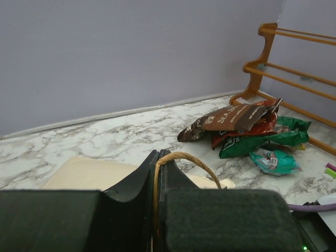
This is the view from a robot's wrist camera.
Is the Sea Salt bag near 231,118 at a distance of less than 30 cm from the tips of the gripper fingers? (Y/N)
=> N.
